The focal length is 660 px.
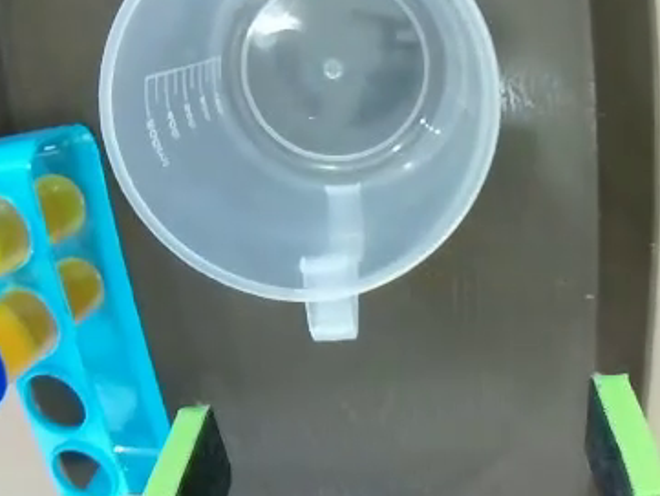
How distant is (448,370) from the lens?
0.300 metres

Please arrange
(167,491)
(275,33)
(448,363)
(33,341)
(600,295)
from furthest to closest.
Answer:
(448,363), (600,295), (275,33), (33,341), (167,491)

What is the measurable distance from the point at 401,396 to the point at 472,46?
0.199 m

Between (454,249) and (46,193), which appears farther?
(454,249)

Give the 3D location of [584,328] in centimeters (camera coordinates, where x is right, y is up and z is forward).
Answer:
(11.5, -3.7, 28.6)

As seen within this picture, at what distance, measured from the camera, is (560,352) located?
291 millimetres

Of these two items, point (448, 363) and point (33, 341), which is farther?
point (448, 363)

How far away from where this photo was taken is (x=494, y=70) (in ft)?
0.461

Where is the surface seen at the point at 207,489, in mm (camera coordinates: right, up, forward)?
(-25, -50, 130)

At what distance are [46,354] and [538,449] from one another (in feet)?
0.766

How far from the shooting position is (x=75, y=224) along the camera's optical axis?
0.859 feet

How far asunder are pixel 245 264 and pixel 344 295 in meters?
0.027

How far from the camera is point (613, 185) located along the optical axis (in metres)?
0.254

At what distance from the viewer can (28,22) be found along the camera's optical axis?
25.8cm

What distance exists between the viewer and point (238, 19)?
251 millimetres

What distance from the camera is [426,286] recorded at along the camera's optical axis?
0.286 meters

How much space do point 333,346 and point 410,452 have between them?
7.1 centimetres
